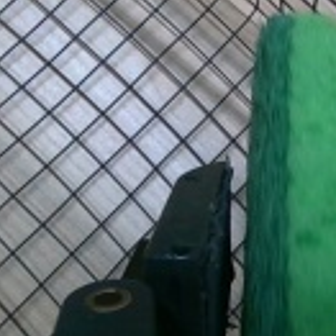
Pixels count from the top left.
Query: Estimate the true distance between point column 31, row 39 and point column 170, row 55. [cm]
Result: around 4.8 cm
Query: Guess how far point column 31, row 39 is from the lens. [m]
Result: around 0.203 m
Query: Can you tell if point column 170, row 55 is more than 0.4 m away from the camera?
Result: no
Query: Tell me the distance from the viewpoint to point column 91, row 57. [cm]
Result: around 19.9 cm
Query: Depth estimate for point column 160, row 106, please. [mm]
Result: around 192 mm
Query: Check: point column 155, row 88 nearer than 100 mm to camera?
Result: no
